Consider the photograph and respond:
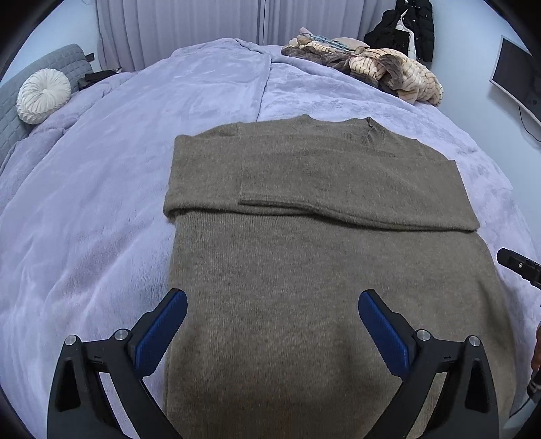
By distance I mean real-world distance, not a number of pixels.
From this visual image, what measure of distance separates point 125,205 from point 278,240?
179mm

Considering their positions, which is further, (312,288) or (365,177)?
(365,177)

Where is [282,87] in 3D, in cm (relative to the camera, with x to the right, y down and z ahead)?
(2.6, -34.9, 41.9)

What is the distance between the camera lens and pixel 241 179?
210 millimetres

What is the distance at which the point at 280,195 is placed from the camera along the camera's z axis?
0.641ft

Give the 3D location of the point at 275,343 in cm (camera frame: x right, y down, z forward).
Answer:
(0.2, 7.8, 13.1)

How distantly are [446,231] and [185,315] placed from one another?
29.5cm

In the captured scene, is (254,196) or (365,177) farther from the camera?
(365,177)

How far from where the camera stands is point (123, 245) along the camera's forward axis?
0.558ft

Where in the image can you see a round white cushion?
(42,96)

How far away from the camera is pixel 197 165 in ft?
0.750

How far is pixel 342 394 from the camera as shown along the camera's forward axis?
10.9cm

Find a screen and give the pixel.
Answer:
[517, 81]

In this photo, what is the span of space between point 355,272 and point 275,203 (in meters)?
0.094

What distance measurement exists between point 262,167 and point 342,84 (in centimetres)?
40.4

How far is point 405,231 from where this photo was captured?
198 millimetres

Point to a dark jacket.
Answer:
(405,30)

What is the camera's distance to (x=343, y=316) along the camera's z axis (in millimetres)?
144

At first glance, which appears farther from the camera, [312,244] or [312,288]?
[312,244]

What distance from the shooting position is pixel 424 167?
0.856 ft

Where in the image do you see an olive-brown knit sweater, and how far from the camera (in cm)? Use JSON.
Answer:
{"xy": [304, 263], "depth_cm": 16.7}
